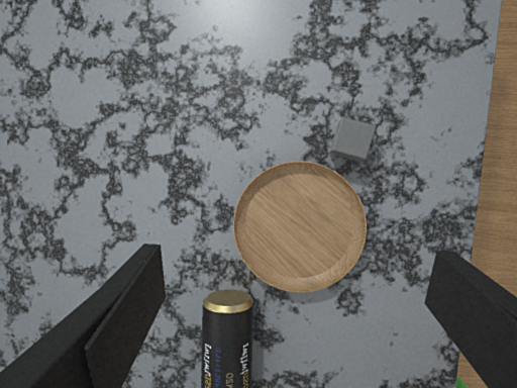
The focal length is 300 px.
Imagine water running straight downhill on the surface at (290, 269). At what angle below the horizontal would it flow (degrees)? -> 0
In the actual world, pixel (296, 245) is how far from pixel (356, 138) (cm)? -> 13
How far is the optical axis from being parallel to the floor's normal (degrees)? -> 7
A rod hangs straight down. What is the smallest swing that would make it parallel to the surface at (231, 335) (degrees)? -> 69
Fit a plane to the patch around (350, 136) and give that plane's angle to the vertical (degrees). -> 90
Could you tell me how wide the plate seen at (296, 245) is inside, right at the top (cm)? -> 13
